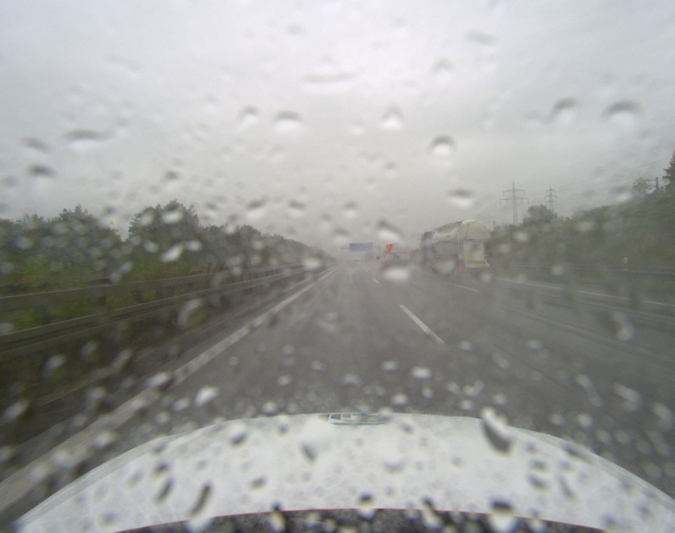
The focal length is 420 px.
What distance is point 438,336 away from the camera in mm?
7771

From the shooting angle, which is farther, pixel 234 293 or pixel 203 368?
pixel 234 293

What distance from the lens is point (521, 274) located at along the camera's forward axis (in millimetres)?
23471

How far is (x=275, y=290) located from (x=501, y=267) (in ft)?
45.1

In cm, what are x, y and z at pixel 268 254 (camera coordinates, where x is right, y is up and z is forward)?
(-351, 64, 2160)

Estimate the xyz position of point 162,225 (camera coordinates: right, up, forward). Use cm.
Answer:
(-2982, 695, 7218)

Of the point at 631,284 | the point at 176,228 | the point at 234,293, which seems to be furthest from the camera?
the point at 176,228

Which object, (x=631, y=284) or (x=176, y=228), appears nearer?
(x=631, y=284)

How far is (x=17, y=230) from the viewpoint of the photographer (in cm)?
3827

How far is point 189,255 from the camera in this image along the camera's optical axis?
11.1m

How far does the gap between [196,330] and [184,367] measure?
12.8 feet

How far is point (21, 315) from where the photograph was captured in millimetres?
6148

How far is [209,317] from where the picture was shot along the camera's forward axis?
11352mm

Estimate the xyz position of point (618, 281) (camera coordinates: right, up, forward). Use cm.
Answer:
(1279, -64, 1891)

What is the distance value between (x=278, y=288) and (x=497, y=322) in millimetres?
13304

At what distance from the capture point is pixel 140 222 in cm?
6798

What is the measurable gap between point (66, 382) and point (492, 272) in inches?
932

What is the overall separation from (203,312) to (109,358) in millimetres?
3890

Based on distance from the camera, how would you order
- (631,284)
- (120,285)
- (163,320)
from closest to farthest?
1. (120,285)
2. (163,320)
3. (631,284)

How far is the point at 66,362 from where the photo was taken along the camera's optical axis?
6426 mm

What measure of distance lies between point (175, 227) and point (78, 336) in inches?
2815

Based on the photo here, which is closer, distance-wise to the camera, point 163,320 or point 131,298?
point 131,298

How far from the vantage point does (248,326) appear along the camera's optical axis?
962cm
